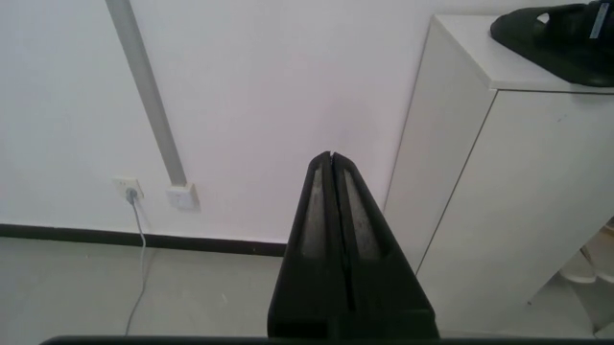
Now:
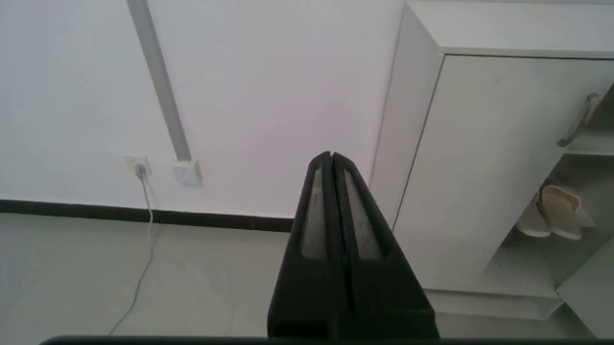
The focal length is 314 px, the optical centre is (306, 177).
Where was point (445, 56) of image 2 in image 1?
[498, 91]
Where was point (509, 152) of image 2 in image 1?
[564, 199]
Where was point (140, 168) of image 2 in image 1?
[131, 192]
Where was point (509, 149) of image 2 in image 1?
[565, 195]
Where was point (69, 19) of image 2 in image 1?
[44, 33]
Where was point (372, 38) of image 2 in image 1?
[392, 55]
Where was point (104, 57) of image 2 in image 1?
[85, 74]
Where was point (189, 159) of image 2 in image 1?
[184, 183]
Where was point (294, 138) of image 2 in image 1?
[300, 162]
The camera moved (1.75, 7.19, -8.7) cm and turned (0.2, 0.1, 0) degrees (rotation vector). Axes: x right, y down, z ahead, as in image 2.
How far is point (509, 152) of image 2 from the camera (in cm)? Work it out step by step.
Match in image 1: (564, 199)
Lens distortion: small
Without the rotation = (564, 199) rotated by (-0.2, -0.1, 0) degrees = (563, 200)
Shift in x = 563 - 509 = 54 px
Pixels from centre = 563 - 306 = 257 px
Depth = (focal length * move right - pixels from centre * move ahead) / shift = (314 * 1.75 - 257 * (-8.7)) / 54 = (549.5 - (-2235.9)) / 54 = 2785.4 / 54 = 51.6 cm
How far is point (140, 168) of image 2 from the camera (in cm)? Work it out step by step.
Match in image 1: (131, 192)
Lens distortion: small
Without the rotation = (131, 192) rotated by (-0.2, -0.1, 0) degrees = (130, 193)
Shift in y = 193 - 168 = 25 px
Pixels from centre = 193 - 177 = 16 px
Depth = (focal length * move down - pixels from centre * move ahead) / shift = (314 * 7.19 - 16 * (-8.7)) / 25 = (2257.66 - (-139.2)) / 25 = 2396.86 / 25 = 95.9 cm
